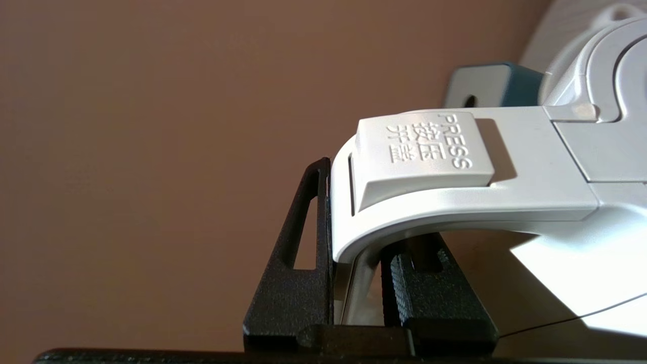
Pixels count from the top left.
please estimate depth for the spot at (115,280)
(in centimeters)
47.4 centimeters
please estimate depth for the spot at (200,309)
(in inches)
20.1 inches
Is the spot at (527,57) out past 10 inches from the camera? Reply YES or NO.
YES
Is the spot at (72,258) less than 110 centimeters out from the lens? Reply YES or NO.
YES
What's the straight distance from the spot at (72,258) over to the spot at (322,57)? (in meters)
0.442 meters
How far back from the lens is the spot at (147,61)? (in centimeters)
40.3 centimeters
